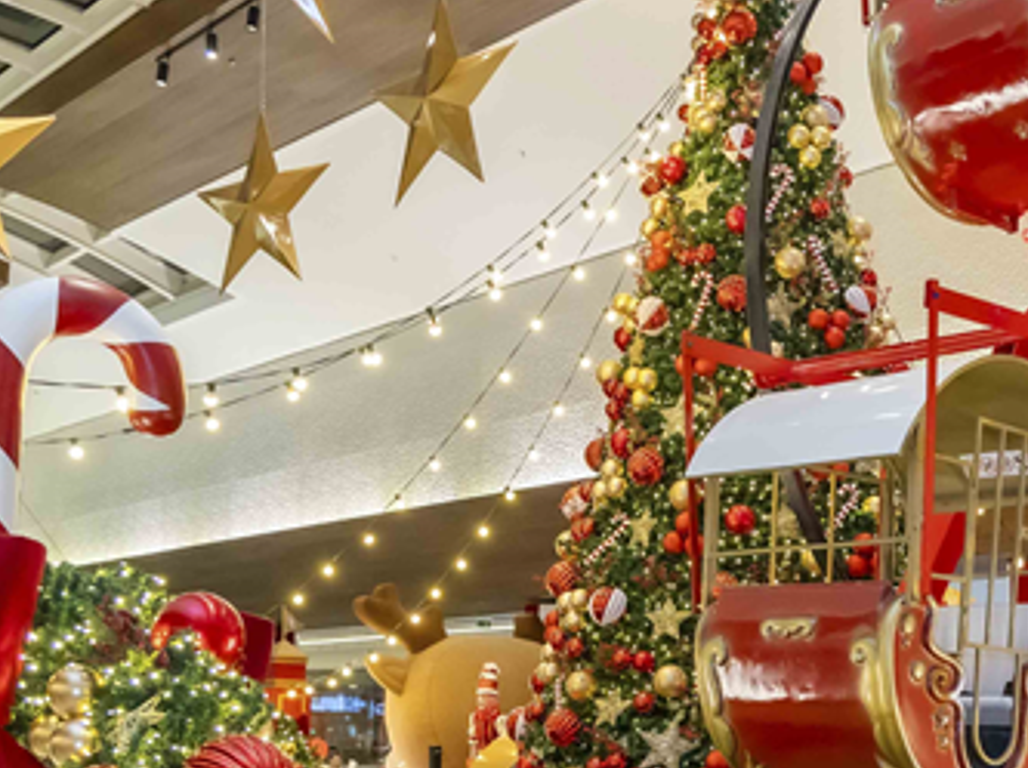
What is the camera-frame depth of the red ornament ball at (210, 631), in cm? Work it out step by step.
Edge pixels: (152, 622), (245, 644)
Real size across the line of sight ≈ 18.6 cm
Size in pixels = √((245 − 152)² + (644 − 622)²) = 96 px
Focal length ≈ 1540 px
Depth = focal length × real size / size in pixels = 1540 × 18.6 / 96 = 298.4 cm
